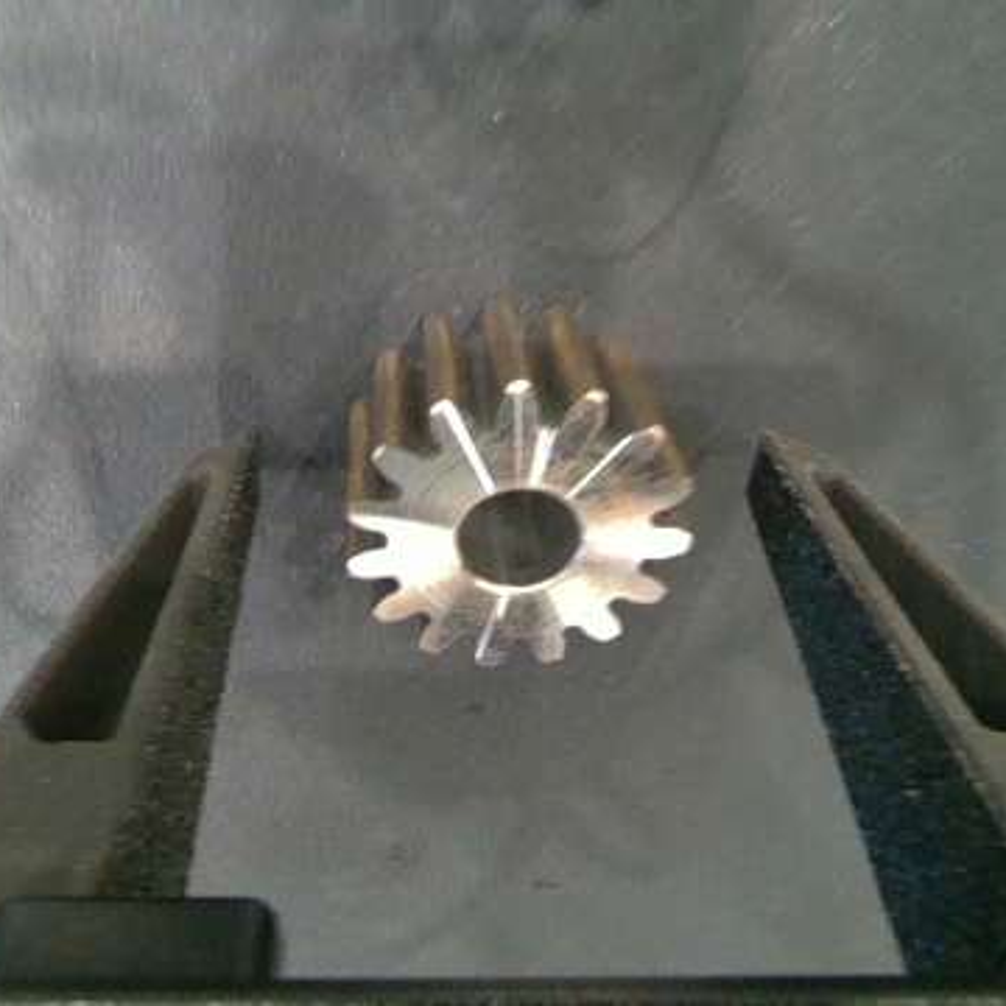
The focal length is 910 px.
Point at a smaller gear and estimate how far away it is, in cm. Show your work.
Pixel: (509, 540)
Opposite edges: (350, 483), (691, 483)
Apparent size = 691 − 350 = 341 px
Real size ≈ 4.0 cm
Distance = focal length × real size ÷ apparent size = 910 × 4.0 ÷ 341 = 10.7 cm
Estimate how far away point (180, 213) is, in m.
0.109
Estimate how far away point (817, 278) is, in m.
0.116
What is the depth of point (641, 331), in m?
0.119
